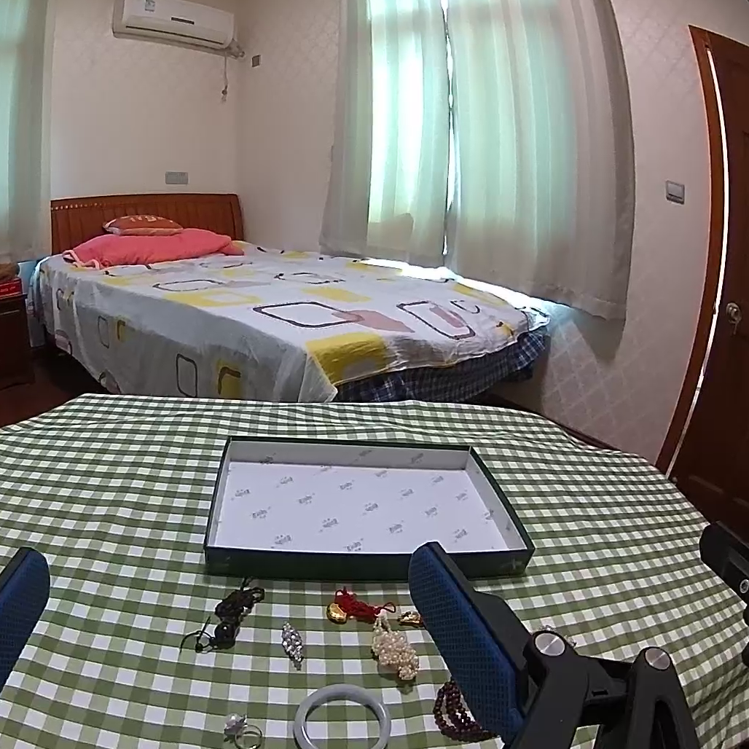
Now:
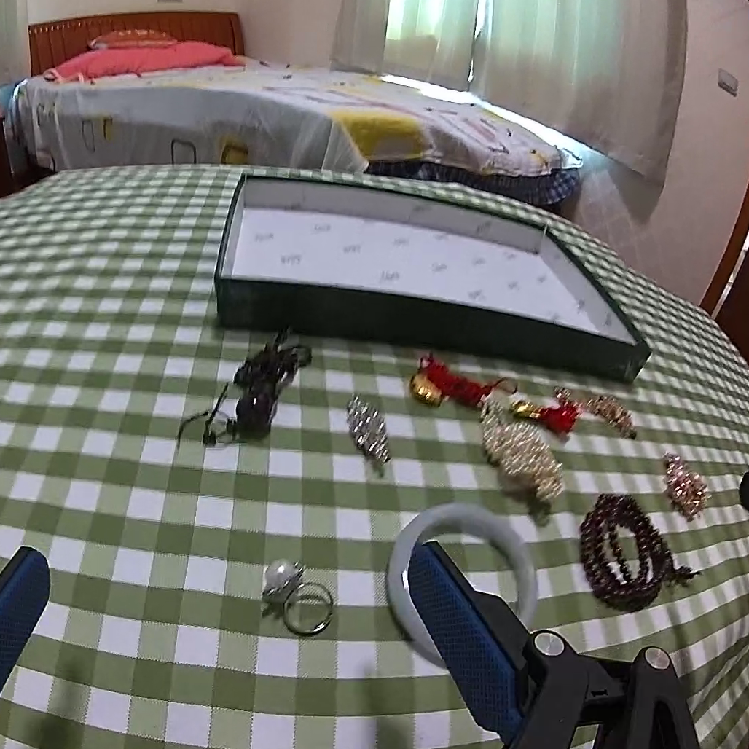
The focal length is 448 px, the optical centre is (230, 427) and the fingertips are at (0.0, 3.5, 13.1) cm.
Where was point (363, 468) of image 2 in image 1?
[288, 665]
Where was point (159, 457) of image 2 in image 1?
[169, 657]
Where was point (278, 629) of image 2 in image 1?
[232, 747]
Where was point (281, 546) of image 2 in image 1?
[235, 707]
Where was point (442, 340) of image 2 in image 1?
[357, 576]
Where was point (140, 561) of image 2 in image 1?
[159, 712]
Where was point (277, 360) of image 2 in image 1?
[241, 600]
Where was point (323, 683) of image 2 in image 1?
out of view
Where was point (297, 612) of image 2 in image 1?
[242, 739]
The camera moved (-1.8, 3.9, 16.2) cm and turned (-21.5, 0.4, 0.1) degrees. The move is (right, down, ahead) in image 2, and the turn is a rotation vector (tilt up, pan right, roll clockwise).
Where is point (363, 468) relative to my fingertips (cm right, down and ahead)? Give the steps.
Match in image 1: (288, 665)
Lens distortion: large, but it has little effect on this depth
Corrected for the turn = (288, 665) rotated by (21.5, -0.4, -0.1) degrees = (279, 478)
Shift in x = 279 - 363 = -84 px
Pixels from centre = 279 - 230 = 49 px
Depth = (focal length · move right - pixels from centre · move ahead) / shift = (448 · (-1.8) - 49 · 16.2) / (-84) = (-806.4 - 793.8) / (-84) = -1600.2 / (-84) = 19.1 cm
Right of the camera ≈ 5.9 cm
Down from the camera ≈ 1.8 cm
From the fingertips = (right, down, depth) - fingertips = (5.9, 1.8, 19.1) - (0.0, 3.5, 13.1) = (5.9, -1.7, 6.0) cm
Between the fingers? no
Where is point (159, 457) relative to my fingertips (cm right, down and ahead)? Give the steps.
Match in image 1: (169, 657)
Lens distortion: too large to triangulate
Depth by eye ≈ 20.2 cm
Right of the camera = (x - centre x) · depth / focal length = (159 - 230) · 20.2 / 448 = -3.2 cm
Down from the camera = (y - centre y) · depth / focal length = (457 - 427) · 20.2 / 448 = 1.4 cm
From the fingertips = (right, down, depth) - fingertips = (-3.2, 1.4, 20.2) - (0.0, 3.5, 13.1) = (-3.2, -2.1, 7.1) cm
Between the fingers? no
